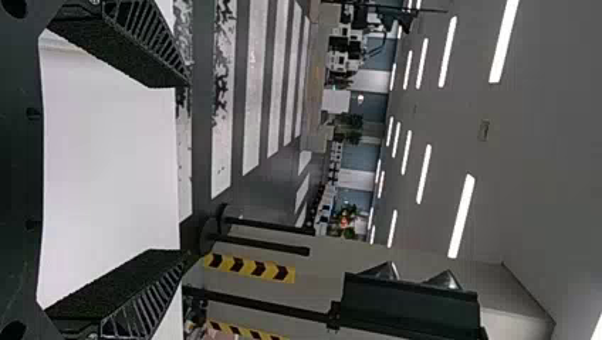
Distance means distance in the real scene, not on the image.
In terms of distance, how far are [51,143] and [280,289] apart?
2455 millimetres

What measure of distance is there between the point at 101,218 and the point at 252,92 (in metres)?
2.946

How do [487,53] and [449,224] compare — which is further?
[449,224]

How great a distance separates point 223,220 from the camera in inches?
114.08

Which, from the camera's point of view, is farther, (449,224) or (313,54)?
(313,54)

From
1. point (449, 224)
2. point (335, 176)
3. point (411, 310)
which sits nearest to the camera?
point (411, 310)

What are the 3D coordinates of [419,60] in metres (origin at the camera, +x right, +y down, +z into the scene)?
(3.211, -2.953, 8.316)

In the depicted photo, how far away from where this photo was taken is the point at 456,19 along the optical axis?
5567mm

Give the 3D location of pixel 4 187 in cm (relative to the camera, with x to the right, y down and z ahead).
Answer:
(-10.9, 0.7, 11.2)

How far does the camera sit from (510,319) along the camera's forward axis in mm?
2245

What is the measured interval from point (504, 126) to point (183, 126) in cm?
322.1

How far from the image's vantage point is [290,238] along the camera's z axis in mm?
3330

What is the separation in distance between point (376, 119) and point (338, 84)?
3469 mm

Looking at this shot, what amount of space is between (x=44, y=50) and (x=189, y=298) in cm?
242.2

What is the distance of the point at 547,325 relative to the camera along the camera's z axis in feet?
7.247

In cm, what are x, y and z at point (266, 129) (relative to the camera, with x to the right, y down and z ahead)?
(-44.9, -50.3, 396.8)

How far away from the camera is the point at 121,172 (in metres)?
0.498

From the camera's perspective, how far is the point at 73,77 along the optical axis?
1.290 ft

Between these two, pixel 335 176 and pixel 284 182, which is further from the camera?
pixel 335 176

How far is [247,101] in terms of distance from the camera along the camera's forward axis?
10.425 feet

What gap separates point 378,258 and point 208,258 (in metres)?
1.545

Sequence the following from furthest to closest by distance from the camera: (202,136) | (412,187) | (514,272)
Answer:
(412,187) > (514,272) > (202,136)

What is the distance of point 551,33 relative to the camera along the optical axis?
8.804ft
